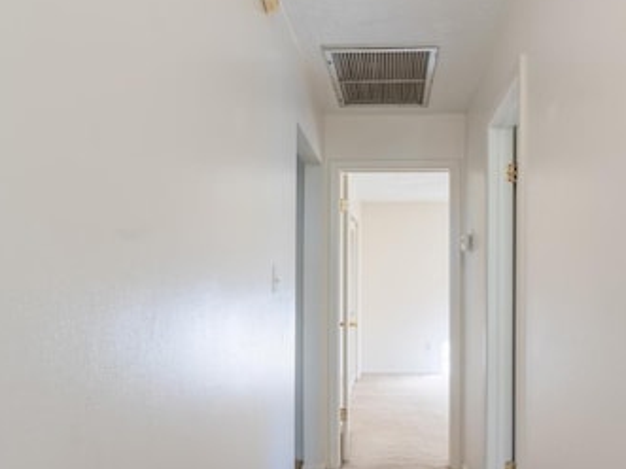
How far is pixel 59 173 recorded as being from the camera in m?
0.78

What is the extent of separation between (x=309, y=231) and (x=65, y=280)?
263 centimetres

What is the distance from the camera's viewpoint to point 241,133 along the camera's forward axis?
1.66m

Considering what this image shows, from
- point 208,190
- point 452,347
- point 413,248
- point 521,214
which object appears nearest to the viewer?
point 208,190

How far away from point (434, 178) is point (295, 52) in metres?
3.47

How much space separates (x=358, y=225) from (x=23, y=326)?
591 centimetres

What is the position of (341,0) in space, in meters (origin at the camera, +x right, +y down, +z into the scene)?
(0.13, -0.91, 2.12)

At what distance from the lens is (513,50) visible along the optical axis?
1972mm

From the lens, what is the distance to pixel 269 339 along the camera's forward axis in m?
1.99

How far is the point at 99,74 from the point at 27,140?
0.22 m

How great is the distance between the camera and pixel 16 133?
2.29ft

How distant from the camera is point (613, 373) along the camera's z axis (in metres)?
0.97

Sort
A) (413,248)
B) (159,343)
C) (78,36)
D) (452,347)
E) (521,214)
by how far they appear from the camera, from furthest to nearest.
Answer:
(413,248)
(452,347)
(521,214)
(159,343)
(78,36)

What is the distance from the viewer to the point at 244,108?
5.59 ft

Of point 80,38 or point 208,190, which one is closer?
point 80,38

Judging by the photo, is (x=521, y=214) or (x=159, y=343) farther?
(x=521, y=214)

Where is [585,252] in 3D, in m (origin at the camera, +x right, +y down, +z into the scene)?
(0.66, 0.04, 1.17)

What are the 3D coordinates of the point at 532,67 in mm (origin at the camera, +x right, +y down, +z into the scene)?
(749, -559, 1702)

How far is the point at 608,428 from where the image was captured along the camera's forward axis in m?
0.99

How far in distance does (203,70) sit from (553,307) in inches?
44.1

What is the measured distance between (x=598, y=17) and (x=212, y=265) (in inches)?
43.2

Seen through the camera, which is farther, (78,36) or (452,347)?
(452,347)

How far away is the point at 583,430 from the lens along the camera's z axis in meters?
1.12
